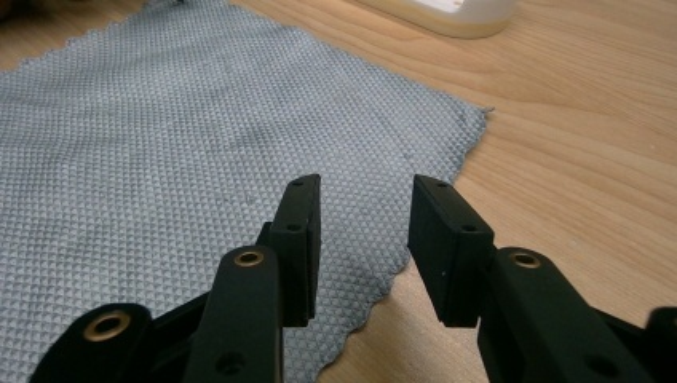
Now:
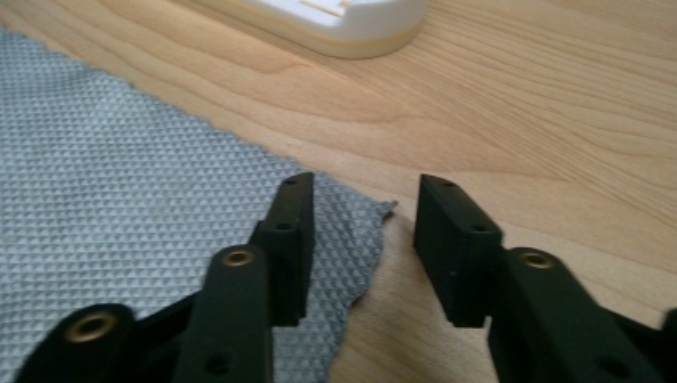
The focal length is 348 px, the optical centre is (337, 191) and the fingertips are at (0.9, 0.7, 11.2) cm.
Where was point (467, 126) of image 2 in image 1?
[539, 80]
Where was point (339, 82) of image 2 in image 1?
[451, 49]
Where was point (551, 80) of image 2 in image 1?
[601, 62]
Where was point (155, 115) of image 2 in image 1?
[331, 53]
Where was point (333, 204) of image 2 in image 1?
[452, 106]
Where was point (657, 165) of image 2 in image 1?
[676, 113]
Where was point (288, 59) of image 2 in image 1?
[416, 34]
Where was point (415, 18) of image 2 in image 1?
[506, 14]
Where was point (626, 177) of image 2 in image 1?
[654, 118]
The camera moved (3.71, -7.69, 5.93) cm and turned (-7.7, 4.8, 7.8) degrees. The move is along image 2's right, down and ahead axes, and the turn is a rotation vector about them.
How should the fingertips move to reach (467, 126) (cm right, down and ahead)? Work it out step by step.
Same point in image 1: (539, 80)
Lens distortion: small
Without the rotation = (539, 80) rotated by (7.7, -4.8, -7.8) degrees = (492, 7)
Shift in y = 7 − 126 = -119 px
Pixels from centre = 7 − 191 = -184 px
Depth = (focal length × move down − pixels from centre × move ahead) ÷ shift = (348 × (-7.69) − (-184) × 5.93) ÷ (-119) = (-2676.12 − (-1091.12)) ÷ (-119) = -1585 ÷ (-119) = 13.3 cm
Right of the camera = (x − centre x) × depth ÷ focal length = (467 − 337) × 13.3 ÷ 348 = 5.0 cm
Down from the camera = (y − centre y) × depth ÷ focal length = (126 − 191) × 13.3 ÷ 348 = -2.5 cm
From the fingertips = (right, down, depth) − fingertips = (5.0, -2.5, 13.3) − (0.9, 0.7, 11.2) = (4.1, -3.2, 2.1) cm
Between the fingers? no
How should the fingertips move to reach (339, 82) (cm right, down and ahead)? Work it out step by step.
Same point in image 1: (451, 49)
Lens distortion: small
Without the rotation = (451, 49) rotated by (7.7, -4.8, -7.8) degrees = (402, -18)
Shift in y = -18 − 82 = -100 px
Pixels from centre = -18 − 191 = -209 px
Depth = (focal length × move down − pixels from centre × move ahead) ÷ shift = (348 × (-7.69) − (-209) × 5.93) ÷ (-100) = (-2676.12 − (-1239.37)) ÷ (-100) = -1436.75 ÷ (-100) = 14.4 cm
Right of the camera = (x − centre x) × depth ÷ focal length = (339 − 337) × 14.4 ÷ 348 = 0.1 cm
Down from the camera = (y − centre y) × depth ÷ focal length = (82 − 191) × 14.4 ÷ 348 = -4.5 cm
From the fingertips = (right, down, depth) − fingertips = (0.1, -4.5, 14.4) − (0.9, 0.7, 11.2) = (-0.8, -5.2, 3.2) cm
Between the fingers? no
